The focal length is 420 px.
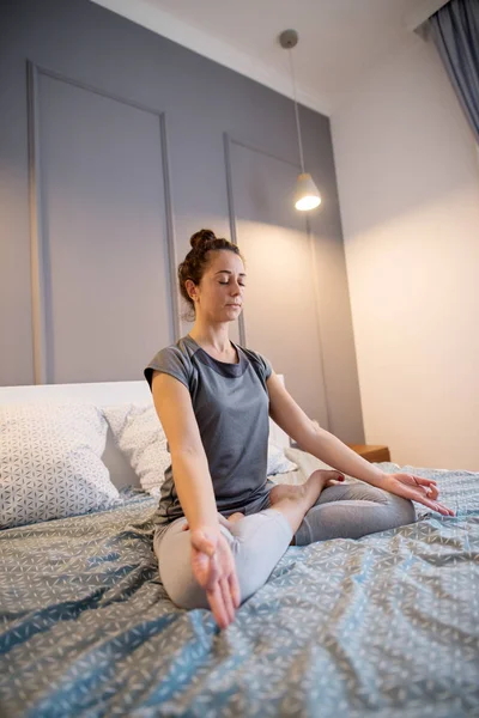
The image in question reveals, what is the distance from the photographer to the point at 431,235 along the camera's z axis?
2832 millimetres

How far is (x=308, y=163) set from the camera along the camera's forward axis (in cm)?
330

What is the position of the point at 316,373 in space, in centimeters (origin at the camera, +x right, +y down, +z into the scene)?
(57, 11, 308)

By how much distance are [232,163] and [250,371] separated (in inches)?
82.7

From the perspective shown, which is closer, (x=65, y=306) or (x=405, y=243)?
(x=65, y=306)

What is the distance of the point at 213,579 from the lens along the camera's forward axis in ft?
2.15

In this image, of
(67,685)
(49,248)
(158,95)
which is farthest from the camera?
(158,95)

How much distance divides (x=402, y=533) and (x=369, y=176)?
9.80ft

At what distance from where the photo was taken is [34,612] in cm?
70

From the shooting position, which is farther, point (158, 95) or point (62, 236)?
point (158, 95)

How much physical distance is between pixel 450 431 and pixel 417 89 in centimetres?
236

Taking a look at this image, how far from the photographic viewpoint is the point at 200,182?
2.63 meters

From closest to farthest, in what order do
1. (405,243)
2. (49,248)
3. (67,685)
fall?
1. (67,685)
2. (49,248)
3. (405,243)

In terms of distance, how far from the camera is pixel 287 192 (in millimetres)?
3131

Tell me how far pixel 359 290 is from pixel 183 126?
69.2 inches

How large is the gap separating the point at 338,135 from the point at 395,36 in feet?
2.50

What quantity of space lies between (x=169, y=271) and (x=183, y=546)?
188cm

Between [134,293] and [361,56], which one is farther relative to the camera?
[361,56]

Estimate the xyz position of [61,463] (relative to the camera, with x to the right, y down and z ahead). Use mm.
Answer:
(-601, 354, 1403)

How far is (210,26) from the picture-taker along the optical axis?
268 centimetres

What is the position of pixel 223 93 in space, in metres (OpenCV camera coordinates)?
(-0.11, -1.82, 2.85)

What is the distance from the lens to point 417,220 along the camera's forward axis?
9.58 feet

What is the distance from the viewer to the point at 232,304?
1.23m
